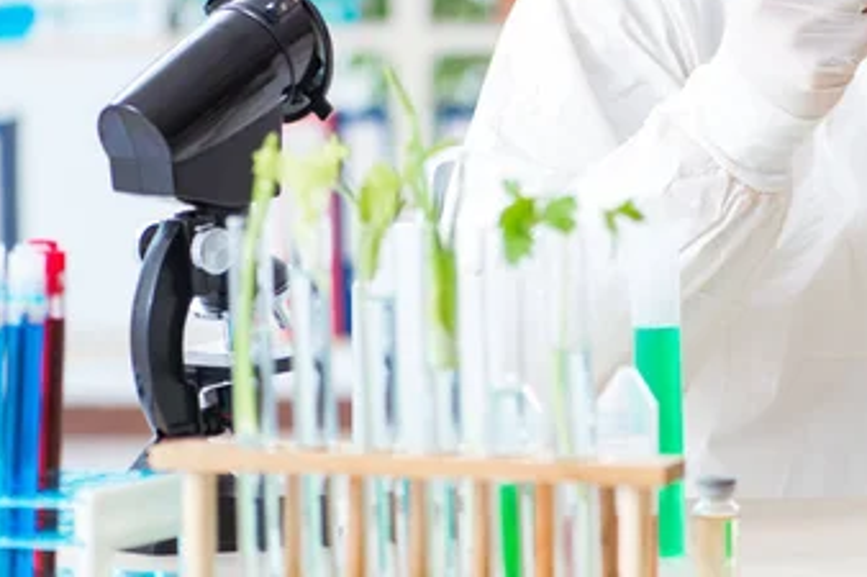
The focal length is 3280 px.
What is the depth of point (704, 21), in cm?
190.2
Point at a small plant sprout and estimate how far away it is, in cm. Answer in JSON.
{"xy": [429, 224], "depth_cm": 133.2}
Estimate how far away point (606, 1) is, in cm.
188.6
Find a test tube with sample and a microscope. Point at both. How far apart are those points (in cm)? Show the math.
Test tube with sample: pixel (660, 360), depth ≈ 146.0 cm
Microscope: pixel (211, 175), depth ≈ 146.9 cm
Difference in the image plane ≈ 21.7 cm
Depth difference = 146.9 - 146.0 = 0.9 cm
Straight-line distance = sqrt(difference in the image plane^2 + depth difference^2) = sqrt(21.7^2 + 0.9^2) = 21.7 cm
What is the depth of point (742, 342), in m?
1.857
